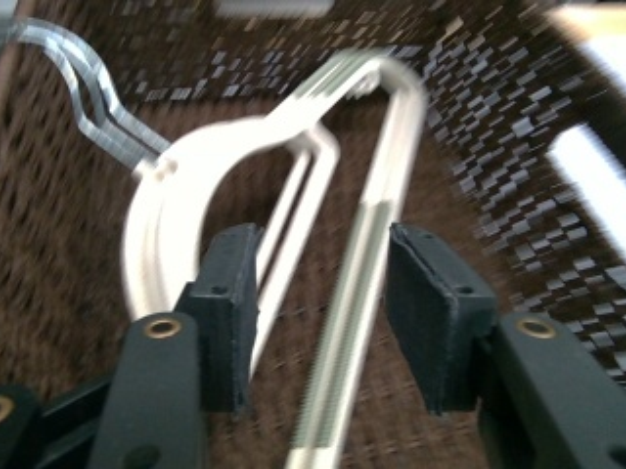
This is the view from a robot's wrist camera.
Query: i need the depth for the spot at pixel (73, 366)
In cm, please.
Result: About 19.5cm.
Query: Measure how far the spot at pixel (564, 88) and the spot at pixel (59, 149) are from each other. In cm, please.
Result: Best guess: 25.8cm.
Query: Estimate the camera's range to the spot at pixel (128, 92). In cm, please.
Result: Looks like 30.1cm.
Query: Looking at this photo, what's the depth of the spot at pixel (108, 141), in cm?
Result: Roughly 28.5cm from the viewpoint.
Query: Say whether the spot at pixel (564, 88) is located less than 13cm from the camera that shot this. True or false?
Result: False
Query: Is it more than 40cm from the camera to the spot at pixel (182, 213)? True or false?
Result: False
